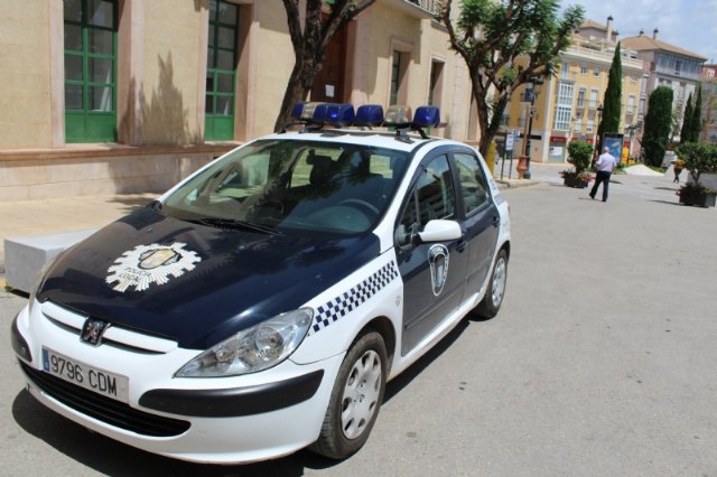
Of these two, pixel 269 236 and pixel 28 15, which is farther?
pixel 28 15

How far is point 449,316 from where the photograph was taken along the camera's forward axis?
186 inches

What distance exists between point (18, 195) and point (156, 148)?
9.44 ft

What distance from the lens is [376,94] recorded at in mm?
20250

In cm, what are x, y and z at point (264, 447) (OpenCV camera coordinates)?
(-41, 91, 287)

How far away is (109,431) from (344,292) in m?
1.22

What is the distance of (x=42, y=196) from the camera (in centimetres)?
1010

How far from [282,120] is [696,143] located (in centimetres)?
1872

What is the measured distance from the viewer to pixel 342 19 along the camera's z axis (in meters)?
9.38

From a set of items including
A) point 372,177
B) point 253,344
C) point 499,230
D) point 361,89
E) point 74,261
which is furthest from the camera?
point 361,89

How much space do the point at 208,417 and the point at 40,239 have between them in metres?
3.74

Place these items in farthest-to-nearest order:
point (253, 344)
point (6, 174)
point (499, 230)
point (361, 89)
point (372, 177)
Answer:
point (361, 89)
point (6, 174)
point (499, 230)
point (372, 177)
point (253, 344)

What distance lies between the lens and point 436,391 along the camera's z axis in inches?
174

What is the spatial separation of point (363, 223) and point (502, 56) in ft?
66.0

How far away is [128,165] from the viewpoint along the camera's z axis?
38.0 ft

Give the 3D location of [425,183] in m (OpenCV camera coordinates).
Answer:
(0.44, -0.37, 4.36)

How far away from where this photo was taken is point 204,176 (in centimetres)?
459

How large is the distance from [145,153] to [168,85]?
4.83 feet

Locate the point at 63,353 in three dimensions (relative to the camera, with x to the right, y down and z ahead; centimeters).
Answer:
(-131, 51, 294)

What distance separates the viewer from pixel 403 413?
13.2ft

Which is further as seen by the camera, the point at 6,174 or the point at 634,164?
the point at 634,164

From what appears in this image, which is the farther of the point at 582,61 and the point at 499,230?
the point at 582,61

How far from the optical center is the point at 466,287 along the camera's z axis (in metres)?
4.96
